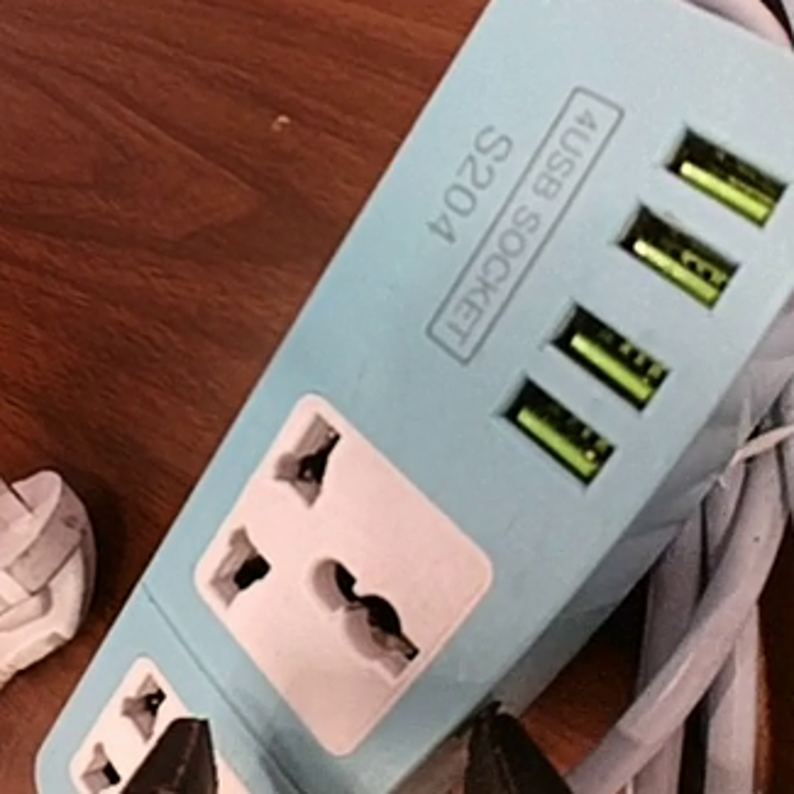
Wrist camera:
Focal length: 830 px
Moving the white plug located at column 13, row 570 so it sits at the teal power strip: farther from the camera, or closer to the camera?
closer

As the image shows it, is the white plug left or right of the teal power strip?
left

With respect to the teal power strip, does the white plug appear down or up in the frame?
down

